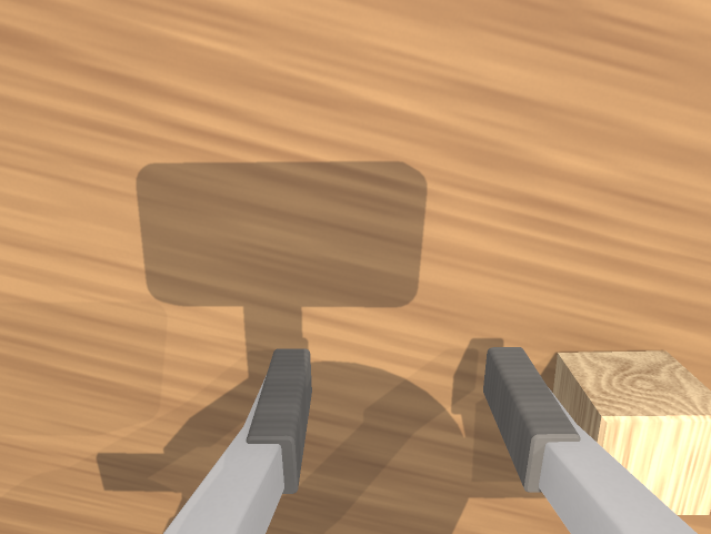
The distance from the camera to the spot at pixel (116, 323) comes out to 129mm.
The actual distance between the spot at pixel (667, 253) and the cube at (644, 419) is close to 42mm.
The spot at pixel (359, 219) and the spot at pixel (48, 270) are 84mm apart.
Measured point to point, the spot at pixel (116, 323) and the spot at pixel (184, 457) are 48mm apart.
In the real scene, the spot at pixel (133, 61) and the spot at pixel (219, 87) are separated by 20mm, point to point.
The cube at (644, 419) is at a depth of 99mm.
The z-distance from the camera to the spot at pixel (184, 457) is 145mm.
